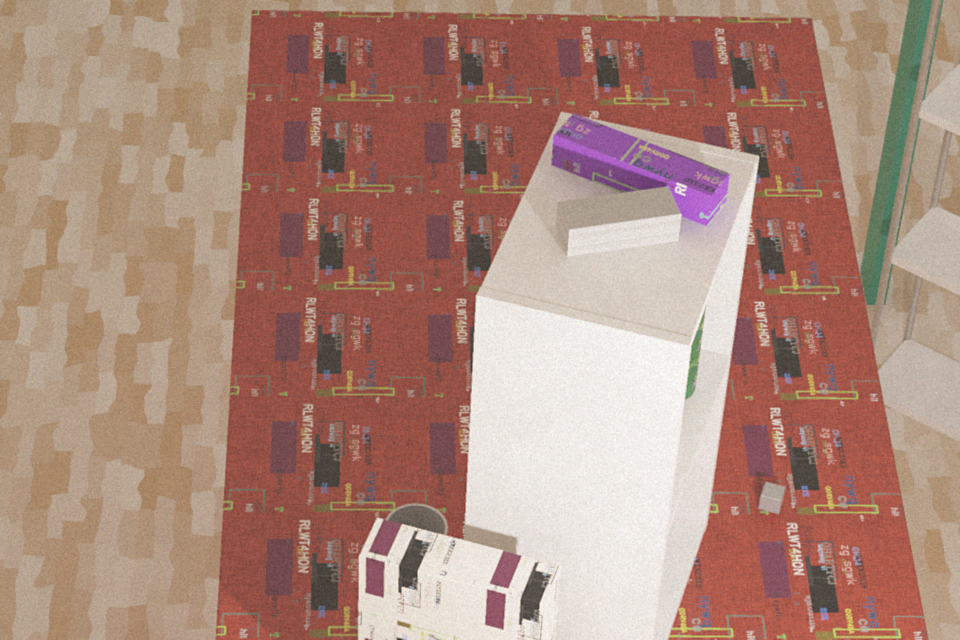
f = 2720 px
Give me the range from the camera to the box near (639,167).
Roughly 2.72 m
quick q: the cube near (771,497) under 2 m from the cam? Reply YES or NO.
NO
i need the depth for the block near (618,221)
Roughly 2.66 m
In this picture, how far from the camera is the spot at pixel (674,233)?
Roughly 2.69 m
How much distance separates the camera from the spot at pixel (587,239)?
Roughly 2.67 m
